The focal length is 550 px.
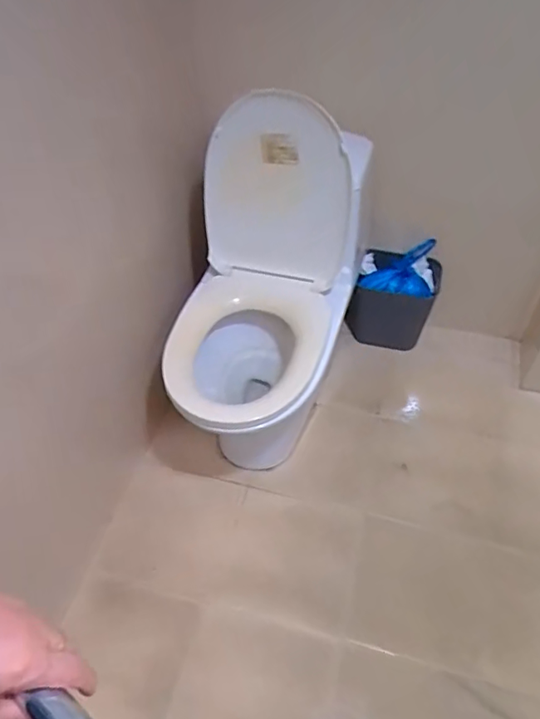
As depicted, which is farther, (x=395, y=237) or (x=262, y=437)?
(x=395, y=237)

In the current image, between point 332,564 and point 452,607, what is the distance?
27.9 centimetres

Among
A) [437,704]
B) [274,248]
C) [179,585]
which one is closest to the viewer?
[437,704]

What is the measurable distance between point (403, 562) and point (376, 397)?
19.34 inches

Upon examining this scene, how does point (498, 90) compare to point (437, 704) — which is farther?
point (498, 90)

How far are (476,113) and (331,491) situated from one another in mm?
1051

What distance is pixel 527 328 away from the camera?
1.665 m

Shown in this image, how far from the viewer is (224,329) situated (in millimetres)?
1401

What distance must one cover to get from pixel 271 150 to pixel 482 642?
45.02 inches

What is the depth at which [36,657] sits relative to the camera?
1.162 feet

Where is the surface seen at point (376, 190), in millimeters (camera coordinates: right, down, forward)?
(292, -463, 1509)

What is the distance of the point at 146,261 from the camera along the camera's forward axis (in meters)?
1.263

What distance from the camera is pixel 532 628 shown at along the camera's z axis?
1.187 meters

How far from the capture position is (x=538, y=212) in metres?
1.515

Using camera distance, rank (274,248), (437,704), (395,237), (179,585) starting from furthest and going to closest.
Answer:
(395,237)
(274,248)
(179,585)
(437,704)

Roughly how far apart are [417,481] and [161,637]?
74.1cm

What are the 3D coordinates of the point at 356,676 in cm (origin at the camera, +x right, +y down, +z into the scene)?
(18.0, 65.6, 114.0)

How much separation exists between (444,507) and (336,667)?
477 mm

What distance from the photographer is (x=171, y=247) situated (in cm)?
125.5

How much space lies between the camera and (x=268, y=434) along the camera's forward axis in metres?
1.464

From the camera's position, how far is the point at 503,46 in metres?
1.296

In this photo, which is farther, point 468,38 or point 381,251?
point 381,251

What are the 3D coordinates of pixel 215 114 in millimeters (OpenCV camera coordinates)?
(-117, -526, 1186)
